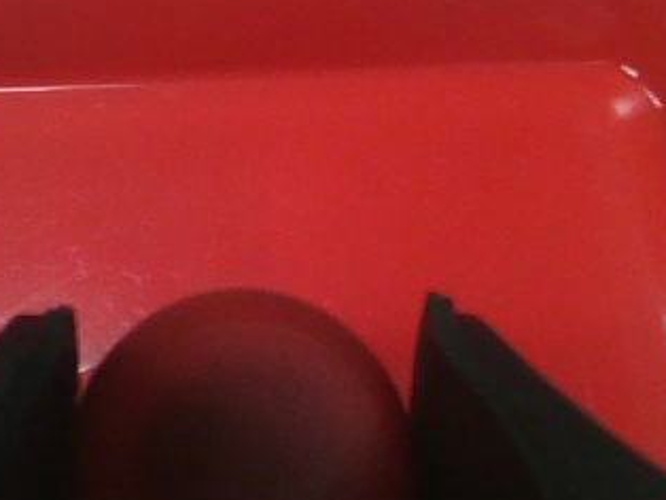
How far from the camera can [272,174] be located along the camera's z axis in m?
0.208

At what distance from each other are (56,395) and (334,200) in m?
0.110

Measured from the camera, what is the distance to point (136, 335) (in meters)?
0.115

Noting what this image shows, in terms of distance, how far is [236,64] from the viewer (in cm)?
20.5

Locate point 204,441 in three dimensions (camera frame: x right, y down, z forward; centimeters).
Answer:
(-1.3, 2.0, 11.1)

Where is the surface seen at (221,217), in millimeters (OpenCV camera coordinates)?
(-22, -6, 204)

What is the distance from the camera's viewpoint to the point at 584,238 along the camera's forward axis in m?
0.227

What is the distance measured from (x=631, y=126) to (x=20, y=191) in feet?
0.431

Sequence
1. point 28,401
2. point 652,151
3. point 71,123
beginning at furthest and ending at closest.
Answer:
1. point 652,151
2. point 71,123
3. point 28,401

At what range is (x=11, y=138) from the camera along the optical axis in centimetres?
19.4

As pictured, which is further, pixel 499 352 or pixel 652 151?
pixel 652 151

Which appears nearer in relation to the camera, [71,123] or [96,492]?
[96,492]

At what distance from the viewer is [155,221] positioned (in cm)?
20.0

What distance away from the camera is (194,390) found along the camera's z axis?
111mm

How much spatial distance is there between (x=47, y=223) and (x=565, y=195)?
0.109 meters

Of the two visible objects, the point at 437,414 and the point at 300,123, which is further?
the point at 300,123

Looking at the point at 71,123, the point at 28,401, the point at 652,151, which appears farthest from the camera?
the point at 652,151

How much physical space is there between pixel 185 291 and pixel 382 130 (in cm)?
5.4

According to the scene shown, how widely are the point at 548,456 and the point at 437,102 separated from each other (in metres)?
0.141

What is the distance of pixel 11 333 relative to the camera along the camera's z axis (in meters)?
0.112

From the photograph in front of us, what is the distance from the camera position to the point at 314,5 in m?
0.194

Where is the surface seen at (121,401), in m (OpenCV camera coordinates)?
(-0.023, 0.016, 0.112)
